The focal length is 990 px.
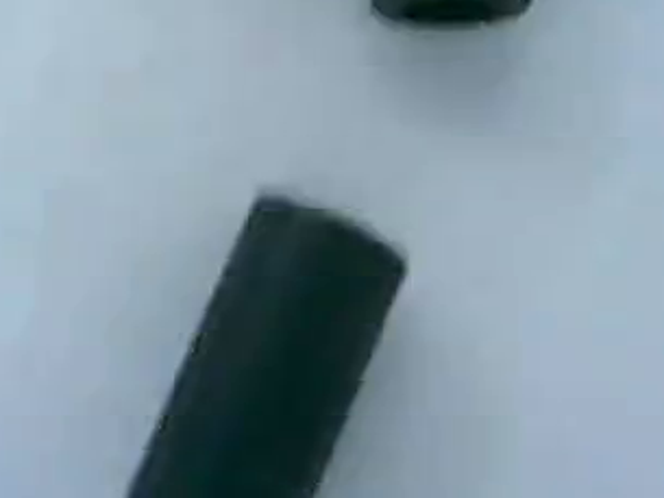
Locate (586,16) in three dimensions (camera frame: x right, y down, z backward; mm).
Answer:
(64, -59, -253)

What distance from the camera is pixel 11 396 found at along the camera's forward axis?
0.272 m

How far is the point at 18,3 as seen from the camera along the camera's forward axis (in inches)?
10.09

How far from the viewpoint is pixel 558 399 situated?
26.7 centimetres

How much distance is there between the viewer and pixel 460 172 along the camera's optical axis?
25.9 centimetres

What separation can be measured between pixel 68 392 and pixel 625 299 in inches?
5.94

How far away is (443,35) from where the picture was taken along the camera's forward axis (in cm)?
25.4

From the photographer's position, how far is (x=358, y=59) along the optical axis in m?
0.256

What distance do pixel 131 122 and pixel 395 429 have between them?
10.8 cm

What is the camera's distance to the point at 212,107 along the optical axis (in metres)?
0.259

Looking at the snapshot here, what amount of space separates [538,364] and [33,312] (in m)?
0.137

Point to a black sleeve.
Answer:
[271, 381]

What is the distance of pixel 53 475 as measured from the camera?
0.275 metres

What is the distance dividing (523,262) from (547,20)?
6.2 centimetres

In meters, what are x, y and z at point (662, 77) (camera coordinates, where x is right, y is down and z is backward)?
(0.083, -0.044, -0.254)
